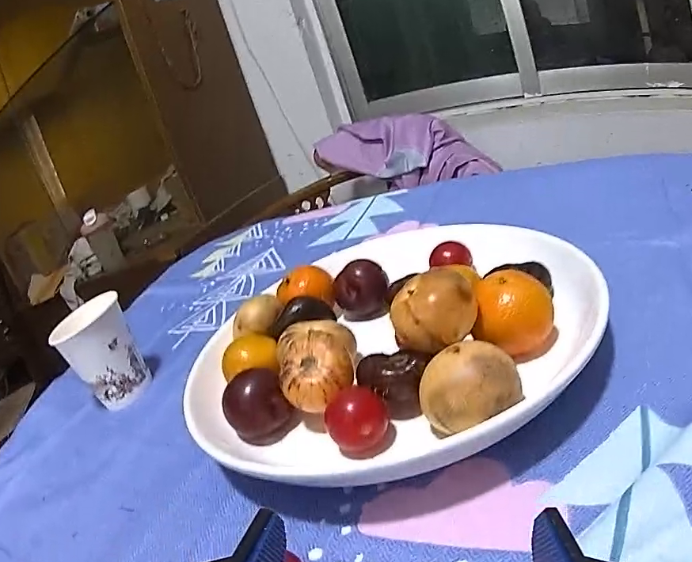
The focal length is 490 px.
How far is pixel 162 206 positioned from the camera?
1.61 meters

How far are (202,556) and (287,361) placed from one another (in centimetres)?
11.1

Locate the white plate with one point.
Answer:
(583, 329)

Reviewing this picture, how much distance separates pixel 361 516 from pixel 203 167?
1.23 metres

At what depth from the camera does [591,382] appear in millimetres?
223

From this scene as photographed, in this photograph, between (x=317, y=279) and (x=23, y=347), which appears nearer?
(x=317, y=279)

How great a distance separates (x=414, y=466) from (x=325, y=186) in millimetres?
1112

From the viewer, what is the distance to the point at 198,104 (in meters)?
1.27

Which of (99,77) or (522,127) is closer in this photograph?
(522,127)

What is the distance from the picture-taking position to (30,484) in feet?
1.06

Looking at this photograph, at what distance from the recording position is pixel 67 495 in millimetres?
295

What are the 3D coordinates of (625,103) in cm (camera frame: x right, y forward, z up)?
(71.9, 111.3, 52.9)

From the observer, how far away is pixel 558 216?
1.374 ft

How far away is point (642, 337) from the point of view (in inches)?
9.45

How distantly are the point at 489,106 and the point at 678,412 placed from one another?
1299 mm

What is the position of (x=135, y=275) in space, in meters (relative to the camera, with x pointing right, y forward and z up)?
(-0.561, 1.224, 0.039)

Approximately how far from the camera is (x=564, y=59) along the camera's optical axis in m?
1.22

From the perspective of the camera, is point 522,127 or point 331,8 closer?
point 522,127
